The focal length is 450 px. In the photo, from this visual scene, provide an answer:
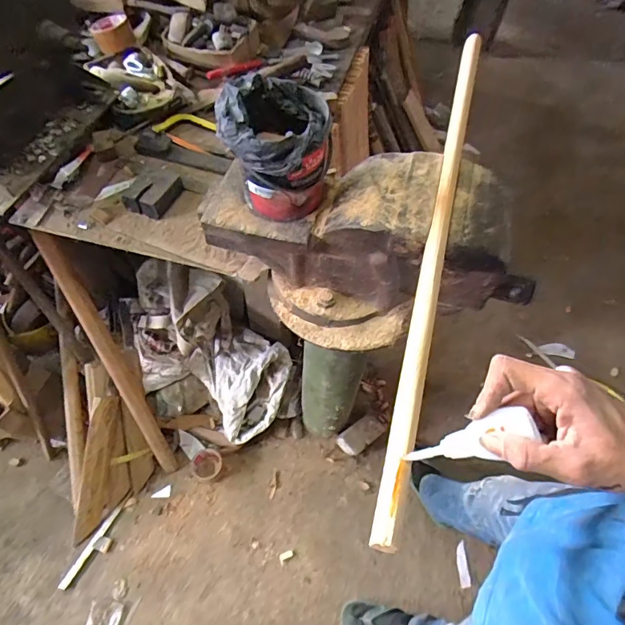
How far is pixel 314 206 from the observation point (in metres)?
0.608

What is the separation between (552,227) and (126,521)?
6.603 ft

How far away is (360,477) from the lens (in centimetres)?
128.0

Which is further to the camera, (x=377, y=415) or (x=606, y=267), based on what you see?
(x=606, y=267)

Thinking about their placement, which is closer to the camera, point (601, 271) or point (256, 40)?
point (256, 40)

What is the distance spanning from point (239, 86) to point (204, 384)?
0.862 metres

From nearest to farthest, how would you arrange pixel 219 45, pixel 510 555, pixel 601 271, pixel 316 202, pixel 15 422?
pixel 510 555, pixel 316 202, pixel 219 45, pixel 15 422, pixel 601 271

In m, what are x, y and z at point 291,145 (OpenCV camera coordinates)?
(-0.023, -0.180, 0.482)

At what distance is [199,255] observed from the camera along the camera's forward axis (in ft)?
2.501

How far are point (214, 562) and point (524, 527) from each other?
3.106 ft

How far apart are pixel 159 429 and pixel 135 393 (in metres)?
0.145

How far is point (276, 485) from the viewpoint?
1.265 metres

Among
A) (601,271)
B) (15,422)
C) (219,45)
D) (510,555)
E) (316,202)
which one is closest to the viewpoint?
(510,555)

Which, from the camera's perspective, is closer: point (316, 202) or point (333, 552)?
point (316, 202)

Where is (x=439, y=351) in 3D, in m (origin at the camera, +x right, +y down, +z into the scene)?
(0.442, 0.135, 1.554)

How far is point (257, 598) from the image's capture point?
1089 mm

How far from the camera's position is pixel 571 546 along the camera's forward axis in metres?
0.406

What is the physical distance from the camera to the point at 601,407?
280 mm

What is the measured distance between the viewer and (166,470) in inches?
49.33

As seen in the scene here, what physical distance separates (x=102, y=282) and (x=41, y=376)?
1.073 ft

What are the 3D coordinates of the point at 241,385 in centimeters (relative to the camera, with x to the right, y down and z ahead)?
(-18.9, 19.5, 119.0)

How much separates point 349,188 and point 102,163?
1.793 ft

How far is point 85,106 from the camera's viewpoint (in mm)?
891
